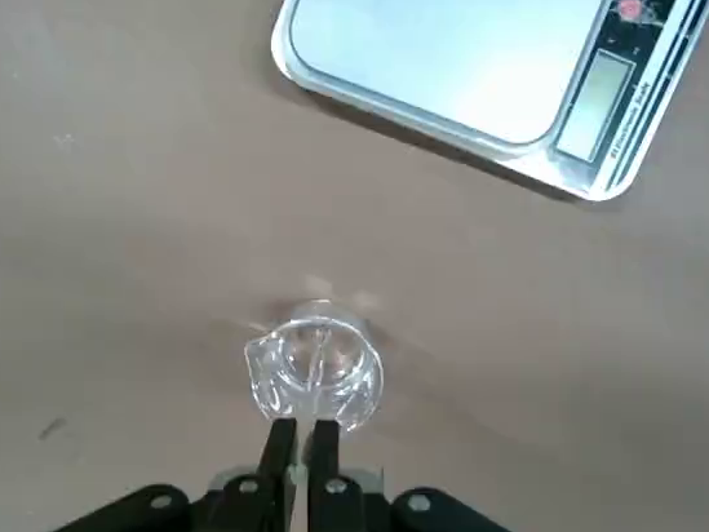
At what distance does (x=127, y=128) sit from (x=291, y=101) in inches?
3.73

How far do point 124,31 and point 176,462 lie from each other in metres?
0.25

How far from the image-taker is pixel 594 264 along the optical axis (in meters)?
0.29

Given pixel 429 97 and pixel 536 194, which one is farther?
pixel 536 194

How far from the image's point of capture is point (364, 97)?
0.827 feet

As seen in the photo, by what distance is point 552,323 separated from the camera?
0.30 metres

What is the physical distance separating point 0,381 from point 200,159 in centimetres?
18.3

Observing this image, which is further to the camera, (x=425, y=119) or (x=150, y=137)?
(x=150, y=137)

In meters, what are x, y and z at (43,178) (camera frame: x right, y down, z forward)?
(-0.180, -0.050, 0.282)

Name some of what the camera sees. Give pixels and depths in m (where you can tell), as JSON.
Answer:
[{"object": "thin clear rod", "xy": [318, 351]}, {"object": "balance", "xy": [460, 45], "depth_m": 0.250}]

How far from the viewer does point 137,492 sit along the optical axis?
10.1 cm

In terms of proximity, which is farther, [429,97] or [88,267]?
[88,267]

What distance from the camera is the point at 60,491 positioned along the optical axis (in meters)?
0.30

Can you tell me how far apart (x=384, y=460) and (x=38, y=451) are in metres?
0.21

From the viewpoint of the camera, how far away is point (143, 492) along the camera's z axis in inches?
3.96

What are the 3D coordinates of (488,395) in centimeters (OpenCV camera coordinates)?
(8.0, 7.8, 30.1)

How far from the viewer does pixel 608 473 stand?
1.007 feet

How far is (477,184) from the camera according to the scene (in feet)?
0.95
